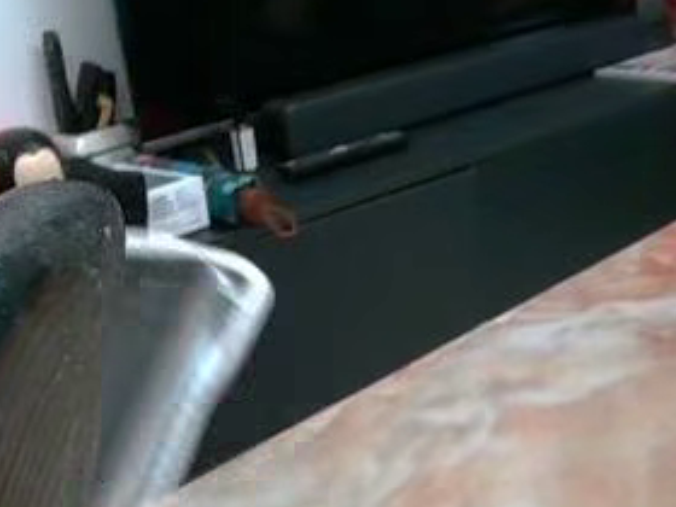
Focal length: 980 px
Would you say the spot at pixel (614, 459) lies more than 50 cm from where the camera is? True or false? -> False
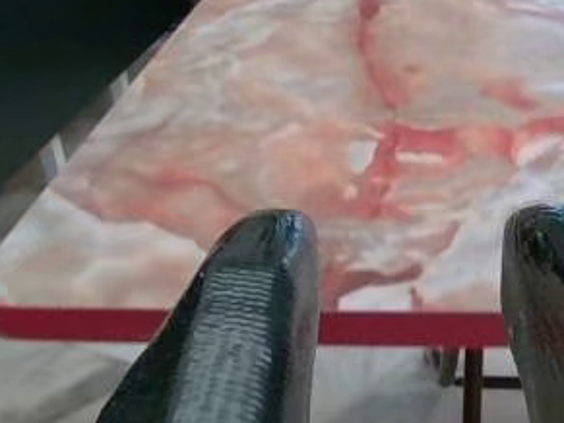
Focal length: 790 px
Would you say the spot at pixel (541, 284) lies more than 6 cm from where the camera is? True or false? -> True
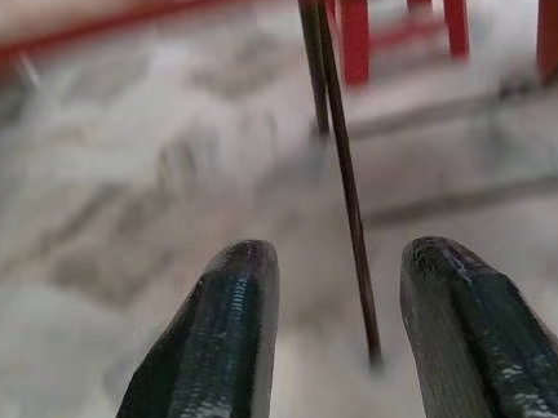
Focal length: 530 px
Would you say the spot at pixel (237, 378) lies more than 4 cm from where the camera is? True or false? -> True
